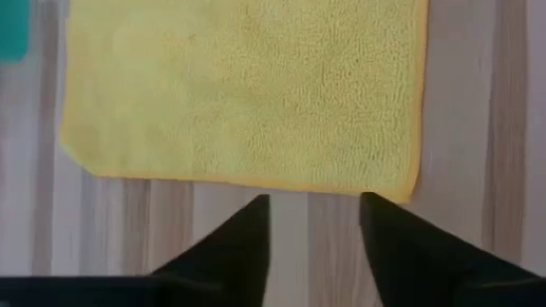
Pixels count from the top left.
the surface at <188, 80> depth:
23.8 centimeters.
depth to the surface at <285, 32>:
20.0 centimeters.
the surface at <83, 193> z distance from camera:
29.6 centimeters.
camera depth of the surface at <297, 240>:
19.8 centimeters.
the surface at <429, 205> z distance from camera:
16.4 centimeters.
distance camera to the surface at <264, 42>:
20.8 centimeters.
